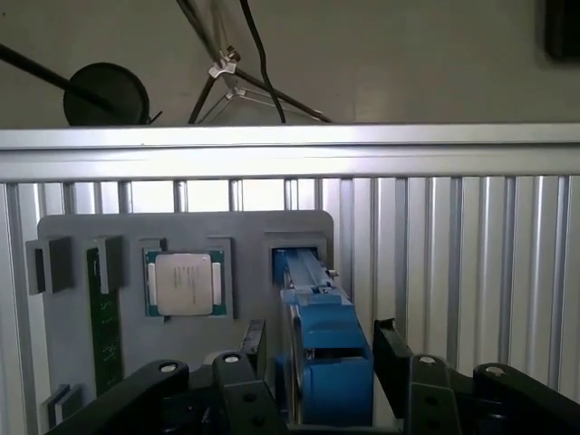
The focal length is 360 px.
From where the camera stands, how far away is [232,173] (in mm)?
252

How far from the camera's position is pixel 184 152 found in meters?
0.25

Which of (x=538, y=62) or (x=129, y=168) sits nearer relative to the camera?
(x=129, y=168)

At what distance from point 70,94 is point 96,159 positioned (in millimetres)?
904

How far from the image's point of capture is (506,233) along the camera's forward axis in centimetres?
26.3

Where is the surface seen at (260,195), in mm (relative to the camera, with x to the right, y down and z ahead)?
(-21, -20, 258)

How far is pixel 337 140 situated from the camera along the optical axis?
0.25 m

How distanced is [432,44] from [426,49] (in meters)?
0.02

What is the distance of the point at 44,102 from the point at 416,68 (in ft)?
3.58

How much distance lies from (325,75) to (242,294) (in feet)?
3.11

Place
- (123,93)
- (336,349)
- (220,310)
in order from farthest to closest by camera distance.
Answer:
1. (123,93)
2. (220,310)
3. (336,349)

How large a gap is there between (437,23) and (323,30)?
34.5cm

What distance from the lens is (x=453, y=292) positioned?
26.3 cm

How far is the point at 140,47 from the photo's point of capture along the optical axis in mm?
1028

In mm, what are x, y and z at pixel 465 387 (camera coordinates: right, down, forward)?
(51, 48, 104)

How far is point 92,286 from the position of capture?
0.23 m

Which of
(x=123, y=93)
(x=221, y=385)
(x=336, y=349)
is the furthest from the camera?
(x=123, y=93)

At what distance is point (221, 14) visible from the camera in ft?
3.42

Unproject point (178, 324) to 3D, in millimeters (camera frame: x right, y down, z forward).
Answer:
(-76, 70, 244)

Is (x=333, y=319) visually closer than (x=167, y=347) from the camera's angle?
Yes

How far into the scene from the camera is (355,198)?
0.26 m

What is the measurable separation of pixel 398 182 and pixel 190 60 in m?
0.96

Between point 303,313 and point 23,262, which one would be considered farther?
point 23,262
